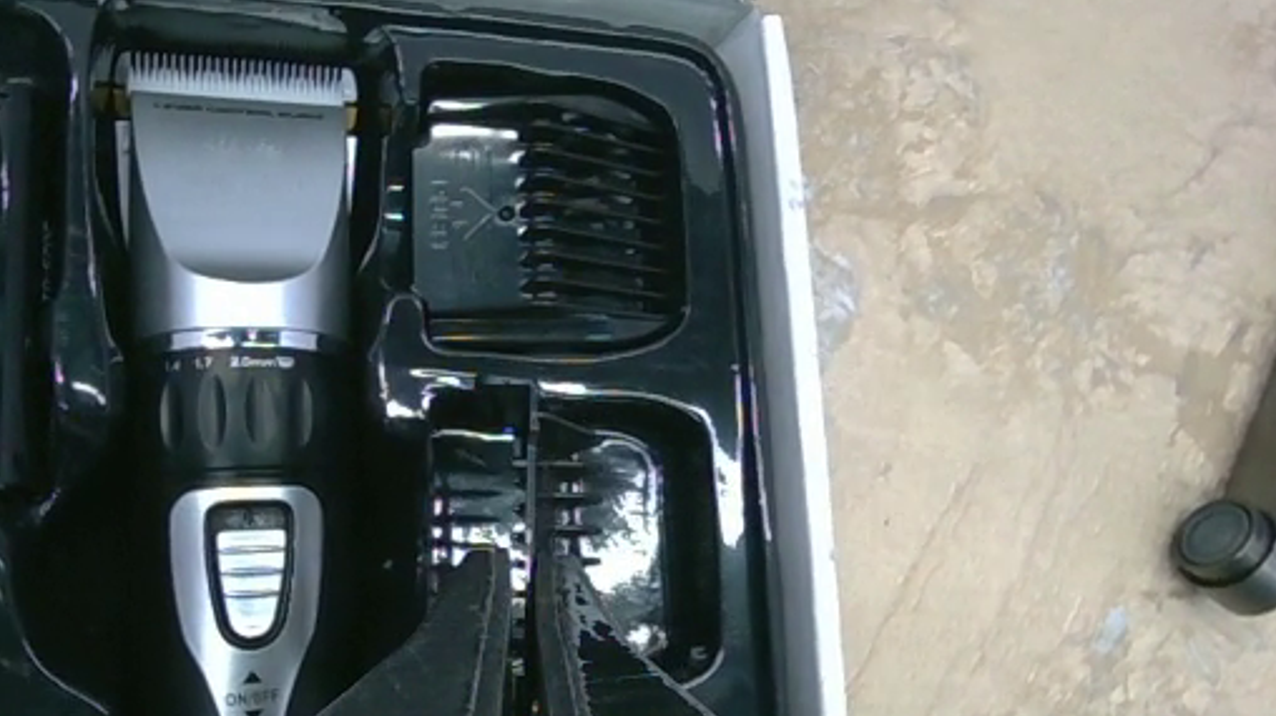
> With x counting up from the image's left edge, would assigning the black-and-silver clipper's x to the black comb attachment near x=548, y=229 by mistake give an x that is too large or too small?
too small
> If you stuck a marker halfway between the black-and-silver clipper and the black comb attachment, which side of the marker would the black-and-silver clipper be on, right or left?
left
